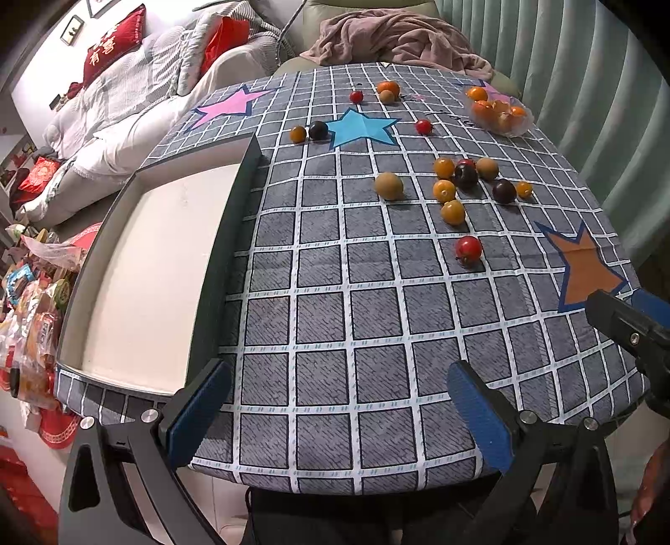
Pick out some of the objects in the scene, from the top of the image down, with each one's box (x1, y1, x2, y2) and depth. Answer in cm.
orange cherry tomato: [377, 81, 400, 100]; 33.1 cm
pink star cutout: [191, 84, 275, 130]; 41.2 cm
orange cherry tomato: [465, 86, 488, 102]; 28.3 cm
brown round fruit: [379, 89, 396, 105]; 32.9 cm
red cherry tomato: [349, 90, 363, 104]; 33.8 cm
blue star cutout: [327, 108, 400, 149]; 30.7 cm
red cherry tomato: [415, 119, 433, 136]; 27.9 cm
brown round fruit: [289, 126, 307, 144]; 28.4 cm
white open box: [57, 135, 260, 394]; 19.0 cm
brown round fruit: [434, 157, 455, 179]; 23.2 cm
brown round fruit: [476, 158, 499, 182]; 22.8 cm
brown round fruit: [374, 172, 404, 200]; 21.7 cm
brown round fruit: [433, 180, 456, 204]; 21.3 cm
brown round fruit: [441, 200, 466, 226]; 20.2 cm
red cherry tomato: [456, 236, 482, 265]; 18.2 cm

